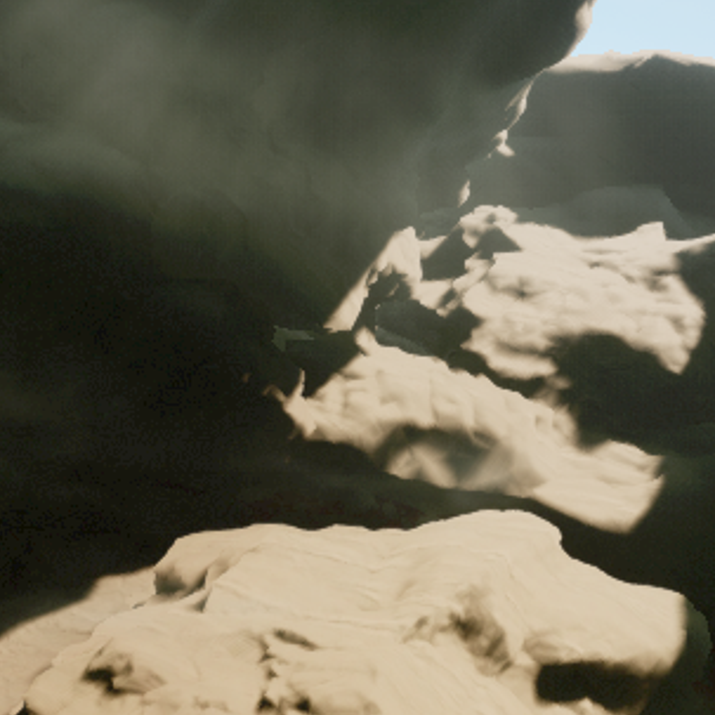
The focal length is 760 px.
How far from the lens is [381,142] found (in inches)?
1522

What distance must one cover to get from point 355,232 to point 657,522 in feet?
66.6

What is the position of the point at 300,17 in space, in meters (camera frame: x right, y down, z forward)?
(-2.71, -16.37, 36.46)

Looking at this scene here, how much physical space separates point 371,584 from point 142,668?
6.61m

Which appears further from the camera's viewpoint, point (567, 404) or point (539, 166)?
point (539, 166)

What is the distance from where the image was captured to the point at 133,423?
3015 cm

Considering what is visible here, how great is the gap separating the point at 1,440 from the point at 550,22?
35077mm

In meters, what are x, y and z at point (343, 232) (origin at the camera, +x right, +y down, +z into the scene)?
(-0.69, -6.29, 37.92)

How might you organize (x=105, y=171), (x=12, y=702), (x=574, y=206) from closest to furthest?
(x=12, y=702) < (x=105, y=171) < (x=574, y=206)

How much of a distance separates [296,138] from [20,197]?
14022 mm

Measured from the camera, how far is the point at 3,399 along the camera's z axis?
28.0m

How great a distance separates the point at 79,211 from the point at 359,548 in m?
19.8

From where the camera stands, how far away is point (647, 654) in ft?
68.7

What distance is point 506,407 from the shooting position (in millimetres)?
39909

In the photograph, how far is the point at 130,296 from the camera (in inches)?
1352

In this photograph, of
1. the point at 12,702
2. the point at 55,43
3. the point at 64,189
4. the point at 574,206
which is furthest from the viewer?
the point at 574,206

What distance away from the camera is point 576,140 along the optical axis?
223 feet

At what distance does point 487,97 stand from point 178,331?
83.6 ft

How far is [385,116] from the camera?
38.1m

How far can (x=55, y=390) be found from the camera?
1156 inches

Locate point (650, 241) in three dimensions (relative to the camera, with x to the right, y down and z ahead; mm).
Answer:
(20503, -8114, 52586)
